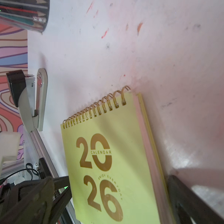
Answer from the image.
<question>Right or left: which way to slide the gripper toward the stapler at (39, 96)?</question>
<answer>left</answer>
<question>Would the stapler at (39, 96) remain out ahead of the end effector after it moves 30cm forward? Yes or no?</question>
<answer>no</answer>
